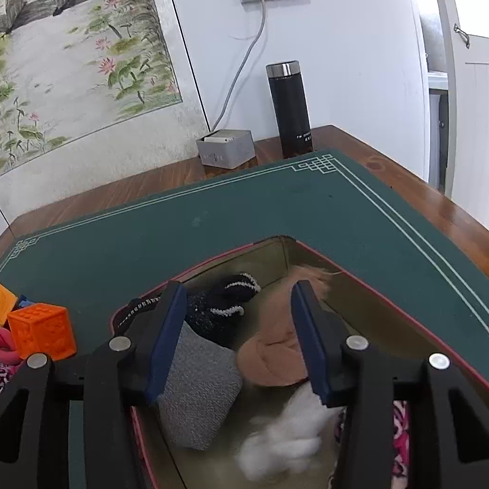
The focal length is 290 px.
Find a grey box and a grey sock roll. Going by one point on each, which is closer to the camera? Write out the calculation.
Grey box: at (228, 149), depth: about 57.5 cm
Grey sock roll: at (205, 382), depth: about 15.8 cm
Compare the depths: 15.8 < 57.5
Closer to the camera: grey sock roll
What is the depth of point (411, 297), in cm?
22.6
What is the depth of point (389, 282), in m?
0.249
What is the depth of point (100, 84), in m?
0.614
